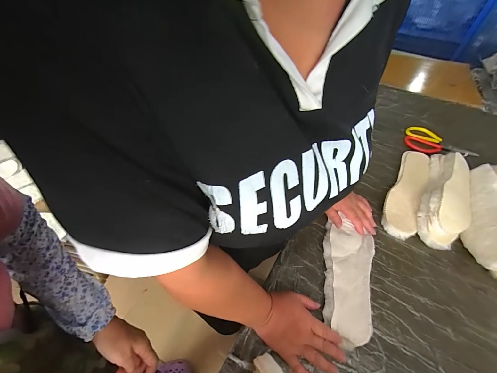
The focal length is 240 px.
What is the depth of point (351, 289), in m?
0.457
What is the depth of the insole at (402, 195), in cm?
59.0
